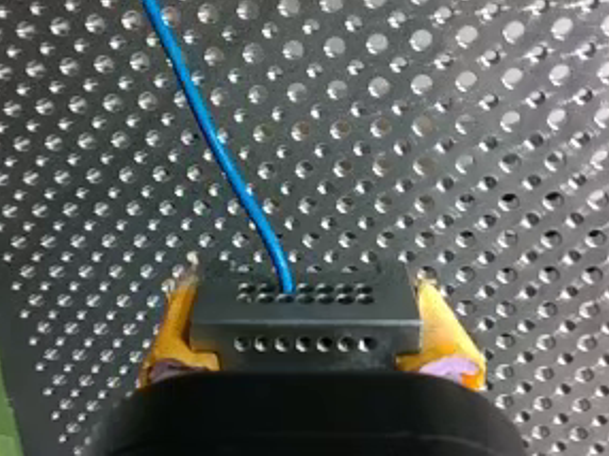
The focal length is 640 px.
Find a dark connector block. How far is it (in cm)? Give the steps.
Location: (305, 307)
Edge pixels: (190, 314), (418, 317)
Size in the image = sqrt((418 - 190)^2 + (317 - 314)^2) = 228 px
Real size: about 4.1 cm
Distance from the camera = focal length * real size / size in the image = 640 * 4.1 / 228 = 11.5 cm
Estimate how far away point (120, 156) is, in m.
0.349
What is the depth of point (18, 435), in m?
0.456
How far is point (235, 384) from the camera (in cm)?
8.3
